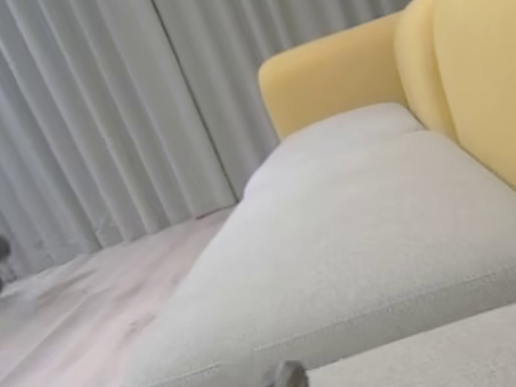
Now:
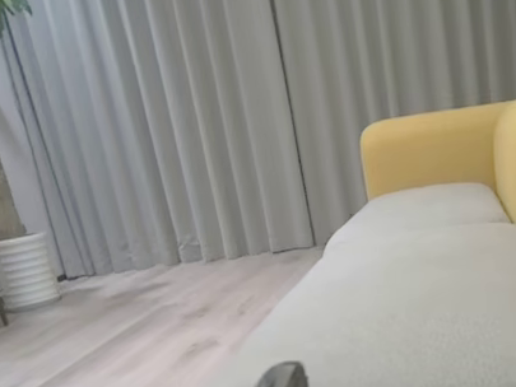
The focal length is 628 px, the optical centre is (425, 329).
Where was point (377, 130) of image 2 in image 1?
[273, 66]
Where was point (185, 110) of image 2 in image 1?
[66, 85]
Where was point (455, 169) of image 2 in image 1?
[363, 93]
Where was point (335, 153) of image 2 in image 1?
[237, 102]
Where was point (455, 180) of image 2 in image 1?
[364, 103]
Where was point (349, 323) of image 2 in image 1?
[275, 251]
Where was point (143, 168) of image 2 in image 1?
[37, 157]
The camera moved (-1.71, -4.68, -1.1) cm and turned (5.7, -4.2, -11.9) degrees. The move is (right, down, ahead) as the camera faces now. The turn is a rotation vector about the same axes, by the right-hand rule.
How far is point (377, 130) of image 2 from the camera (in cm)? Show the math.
Match in image 1: (273, 66)
Lens distortion: small
With the camera's turn undone = (273, 66) rotated by (-5.7, 4.2, 11.9) degrees = (373, 119)
Parallax in y = 119 - 130 = -11 px
Pixels from centre = 119 - 329 = -210 px
Depth = (focal length * move down - pixels from centre * move ahead) / parallax = (628 * (-4.68) - (-210) * (-1.1)) / (-11) = (-2939.04 - 231) / (-11) = -3170.04 / (-11) = 288.2 cm
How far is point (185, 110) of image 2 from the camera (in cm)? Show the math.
Match in image 1: (66, 85)
Lens distortion: small
With the camera's turn undone = (66, 85) rotated by (-5.7, 4.2, 11.9) degrees = (183, 103)
Parallax in y = 103 - 110 = -7 px, too small to triangulate
Depth: about 372.8 cm
